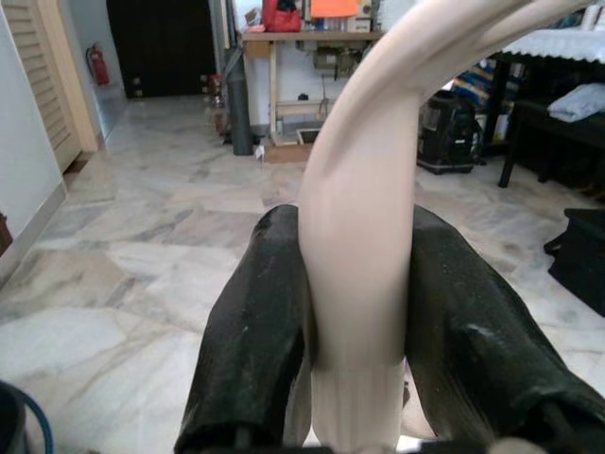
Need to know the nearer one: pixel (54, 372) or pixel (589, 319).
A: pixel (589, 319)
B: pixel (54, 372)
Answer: B
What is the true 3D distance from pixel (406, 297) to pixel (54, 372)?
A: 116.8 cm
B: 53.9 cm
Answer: A
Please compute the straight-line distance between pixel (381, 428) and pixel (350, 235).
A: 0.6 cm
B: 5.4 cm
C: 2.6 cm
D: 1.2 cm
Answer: B
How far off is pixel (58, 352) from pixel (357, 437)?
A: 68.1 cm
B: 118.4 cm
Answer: B
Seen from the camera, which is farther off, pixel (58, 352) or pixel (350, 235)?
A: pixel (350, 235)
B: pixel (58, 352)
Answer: B
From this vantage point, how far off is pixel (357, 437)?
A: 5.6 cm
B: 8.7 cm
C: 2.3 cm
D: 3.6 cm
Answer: B
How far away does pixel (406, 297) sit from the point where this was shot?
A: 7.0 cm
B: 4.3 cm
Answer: A
